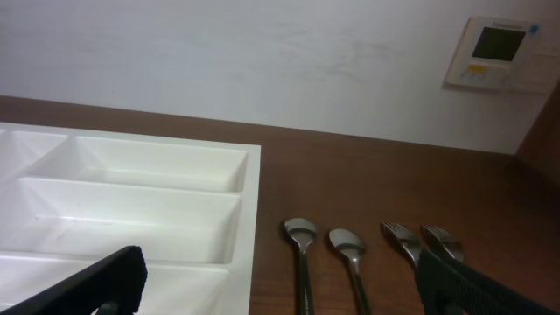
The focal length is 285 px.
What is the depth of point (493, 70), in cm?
57.3
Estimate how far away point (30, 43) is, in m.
0.556
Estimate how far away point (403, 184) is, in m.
0.479
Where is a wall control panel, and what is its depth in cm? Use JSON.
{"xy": [496, 50], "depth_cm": 55.6}
